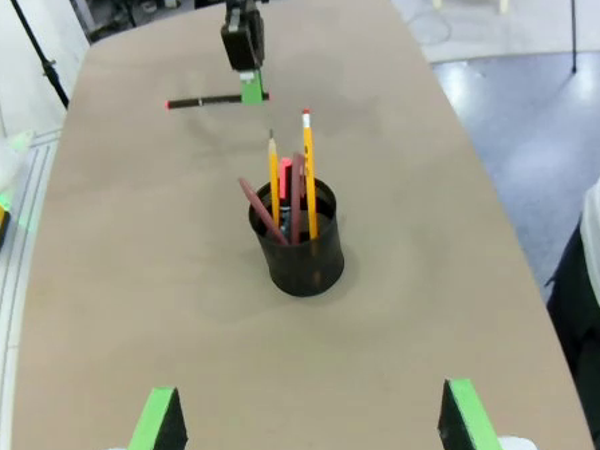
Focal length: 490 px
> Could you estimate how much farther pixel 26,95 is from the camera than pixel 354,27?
976 mm
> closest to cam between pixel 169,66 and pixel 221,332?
Pixel 221,332
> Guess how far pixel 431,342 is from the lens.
450 mm
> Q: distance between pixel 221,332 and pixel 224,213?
156 mm
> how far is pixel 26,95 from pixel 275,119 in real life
1607 mm
